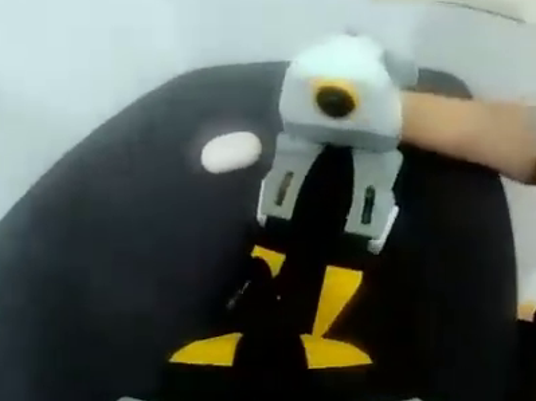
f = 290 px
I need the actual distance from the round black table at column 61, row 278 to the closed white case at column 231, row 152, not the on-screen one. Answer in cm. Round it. 22 centimeters.
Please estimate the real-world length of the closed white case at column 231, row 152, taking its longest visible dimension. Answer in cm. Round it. 6 centimeters.
